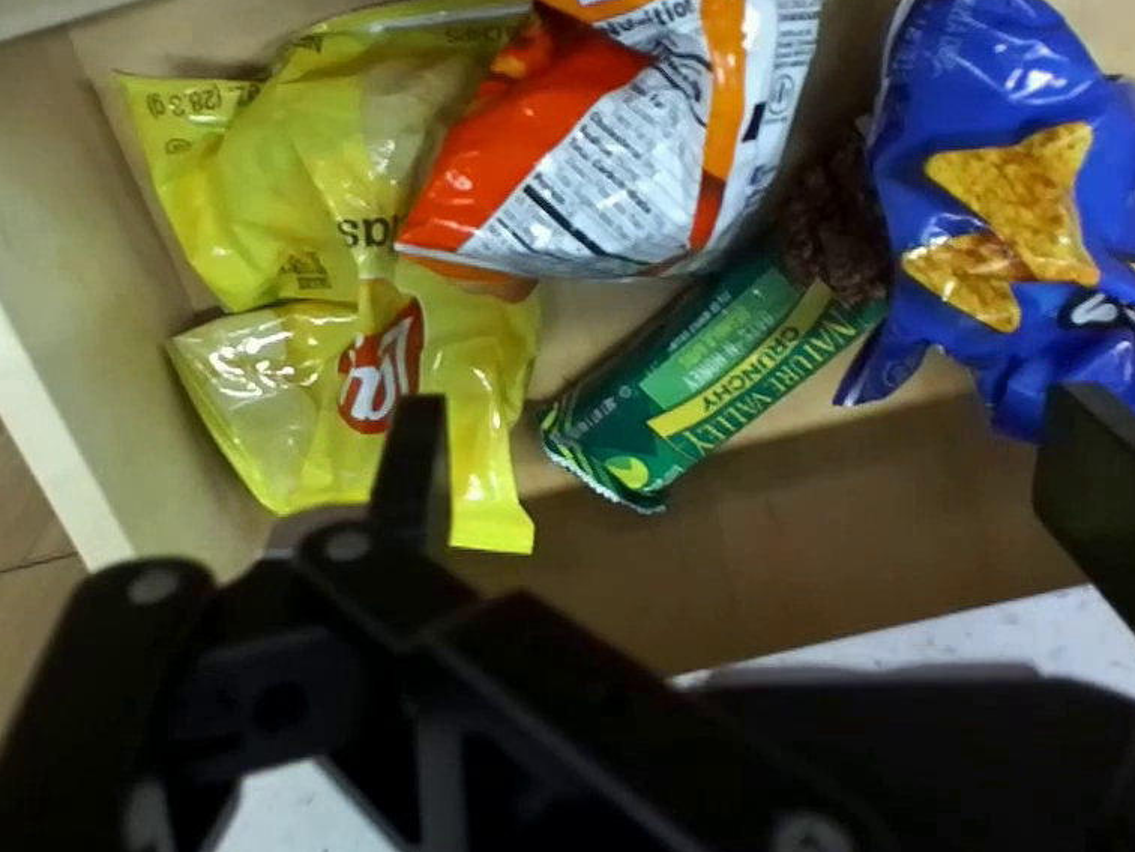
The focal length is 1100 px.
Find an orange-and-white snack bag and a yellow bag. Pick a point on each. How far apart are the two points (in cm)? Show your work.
Orange-and-white snack bag: pixel (634, 119), depth ≈ 23.1 cm
Yellow bag: pixel (317, 187), depth ≈ 26.8 cm
Offset in the image plane ≈ 7.4 cm
Depth offset = 26.8 - 23.1 = 3.7 cm
Straight-line distance = √(offset in the image plane² + depth offset²) = √(7.4² + 3.7²) = 8.3 cm
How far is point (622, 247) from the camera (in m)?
0.24
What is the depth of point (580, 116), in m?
0.23
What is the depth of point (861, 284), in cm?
30.4
